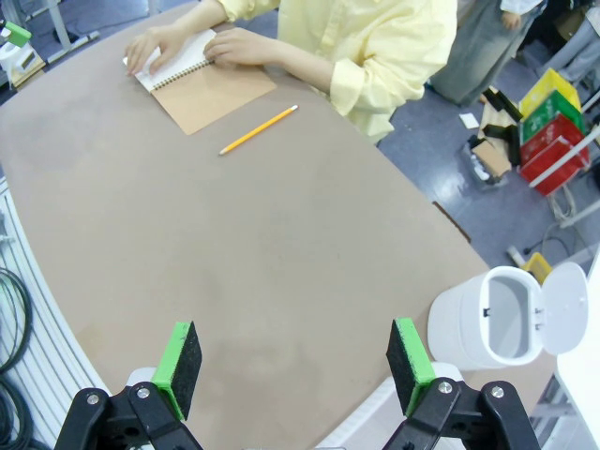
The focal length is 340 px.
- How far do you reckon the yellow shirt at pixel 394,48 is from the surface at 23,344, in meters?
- Roughly 0.912 metres.
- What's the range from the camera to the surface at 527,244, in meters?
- Roughly 1.728 metres.
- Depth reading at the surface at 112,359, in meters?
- Roughly 0.401 metres.
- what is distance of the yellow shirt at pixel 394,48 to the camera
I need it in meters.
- Roughly 0.555 metres.
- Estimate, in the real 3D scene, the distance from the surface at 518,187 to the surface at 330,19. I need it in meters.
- Roughly 1.872 metres.
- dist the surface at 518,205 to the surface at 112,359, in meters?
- Roughly 2.178 metres.
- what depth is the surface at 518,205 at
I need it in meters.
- Roughly 1.821 metres.
